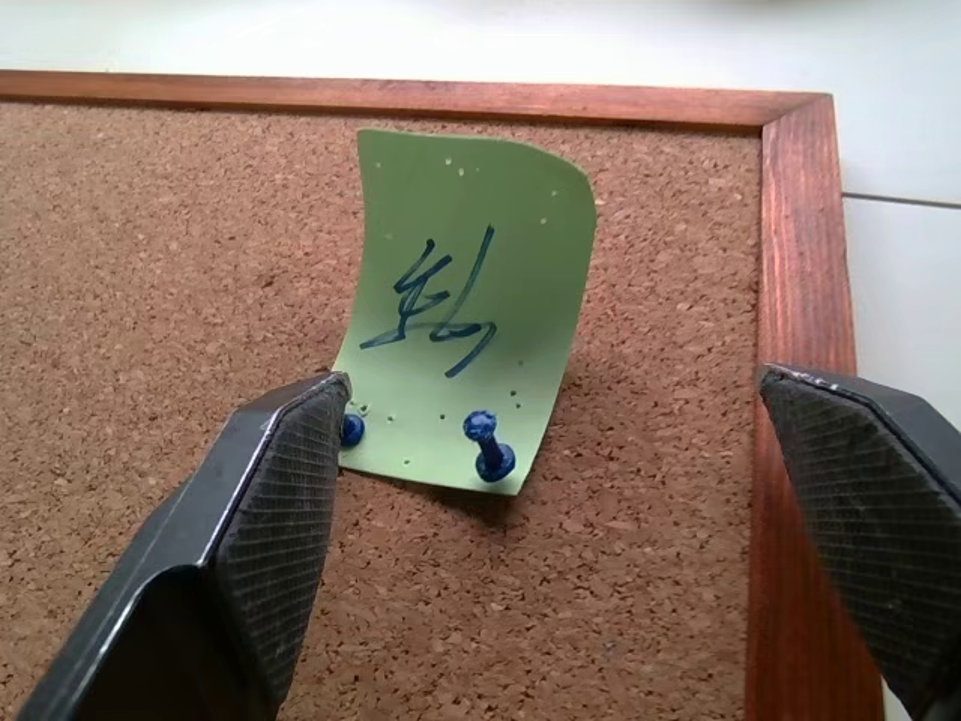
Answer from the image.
Depth to the green note, please.
a) 6.6 centimetres b) 13.1 centimetres
b) 13.1 centimetres
How broad is the green note?
a) 5.3 centimetres b) 37.8 centimetres c) 19.7 centimetres d) 10.2 centimetres
a) 5.3 centimetres
